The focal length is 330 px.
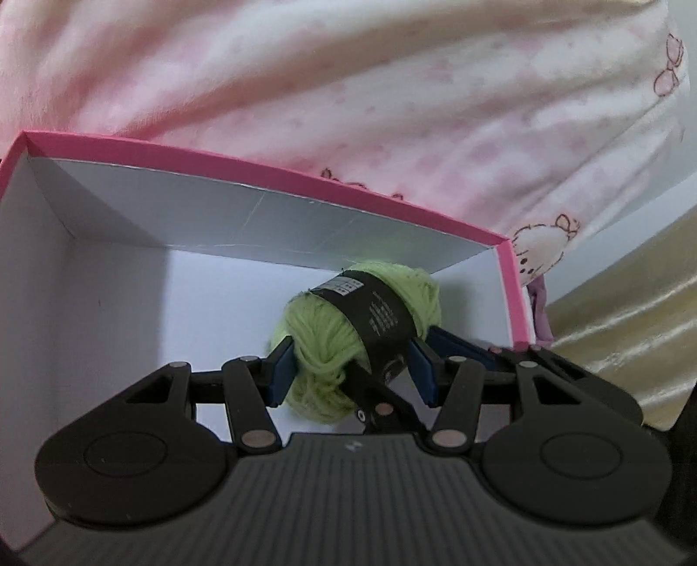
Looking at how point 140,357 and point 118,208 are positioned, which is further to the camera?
point 140,357

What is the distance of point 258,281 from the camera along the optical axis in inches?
8.21

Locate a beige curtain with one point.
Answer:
(632, 314)

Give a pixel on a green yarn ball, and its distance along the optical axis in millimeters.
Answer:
(349,331), 148 millimeters

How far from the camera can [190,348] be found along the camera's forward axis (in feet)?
0.563

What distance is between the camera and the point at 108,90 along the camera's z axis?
0.333ft

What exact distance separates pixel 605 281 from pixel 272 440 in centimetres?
71.9

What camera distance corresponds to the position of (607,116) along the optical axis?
0.530 feet

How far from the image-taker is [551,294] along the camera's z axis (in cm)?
75.2

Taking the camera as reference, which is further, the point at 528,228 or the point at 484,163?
the point at 528,228

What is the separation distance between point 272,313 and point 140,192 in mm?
116

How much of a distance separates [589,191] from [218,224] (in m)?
0.281

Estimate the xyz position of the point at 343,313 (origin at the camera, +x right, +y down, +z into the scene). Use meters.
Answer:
(-0.005, 0.017, 0.152)

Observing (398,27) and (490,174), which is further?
(490,174)

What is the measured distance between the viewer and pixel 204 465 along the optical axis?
5.0 cm

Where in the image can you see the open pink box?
(262, 172)

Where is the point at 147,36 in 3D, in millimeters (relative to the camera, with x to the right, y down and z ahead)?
(-90, -105, 90)

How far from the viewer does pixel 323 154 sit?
0.166 metres

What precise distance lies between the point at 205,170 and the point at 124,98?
66mm

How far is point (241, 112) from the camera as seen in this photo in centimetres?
13.7
